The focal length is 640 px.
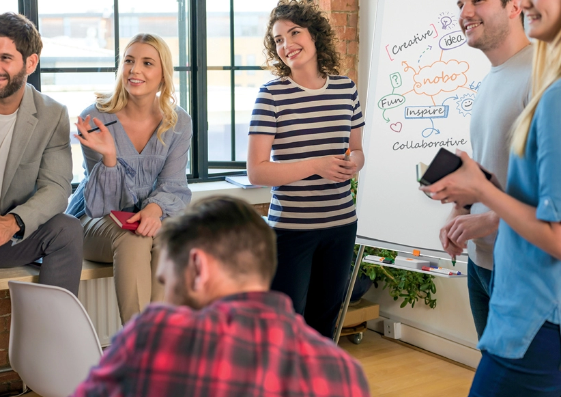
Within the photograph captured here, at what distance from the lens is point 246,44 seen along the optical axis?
3651 millimetres

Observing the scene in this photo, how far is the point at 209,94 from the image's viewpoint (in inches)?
143

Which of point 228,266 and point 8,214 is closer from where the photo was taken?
point 228,266

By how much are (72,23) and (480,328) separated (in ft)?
7.99

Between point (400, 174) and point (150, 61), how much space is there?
123cm

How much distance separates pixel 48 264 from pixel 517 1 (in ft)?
5.92

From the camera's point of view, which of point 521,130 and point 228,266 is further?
point 521,130

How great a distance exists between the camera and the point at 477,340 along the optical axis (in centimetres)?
318

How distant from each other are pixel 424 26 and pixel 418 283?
4.39ft

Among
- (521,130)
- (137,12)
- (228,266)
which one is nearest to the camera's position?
(228,266)

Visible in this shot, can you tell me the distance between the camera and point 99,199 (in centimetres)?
247

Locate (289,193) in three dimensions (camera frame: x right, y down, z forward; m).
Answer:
(0.03, -0.02, 2.32)

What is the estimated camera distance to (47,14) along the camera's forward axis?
10.1ft

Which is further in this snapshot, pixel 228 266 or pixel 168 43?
pixel 168 43

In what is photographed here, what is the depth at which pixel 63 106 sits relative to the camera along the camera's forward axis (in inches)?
98.6

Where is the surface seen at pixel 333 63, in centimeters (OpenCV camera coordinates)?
(20, -52, 246)

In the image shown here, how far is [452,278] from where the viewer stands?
3.38 metres

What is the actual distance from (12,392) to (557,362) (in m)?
2.57

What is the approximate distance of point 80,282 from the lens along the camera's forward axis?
2.97 metres

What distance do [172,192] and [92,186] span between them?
0.32 metres

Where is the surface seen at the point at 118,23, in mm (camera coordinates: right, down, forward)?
(-836, -901, 3274)

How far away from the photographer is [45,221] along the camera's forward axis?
2.36 m

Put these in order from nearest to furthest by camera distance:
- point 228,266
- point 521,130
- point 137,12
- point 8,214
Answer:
point 228,266, point 521,130, point 8,214, point 137,12
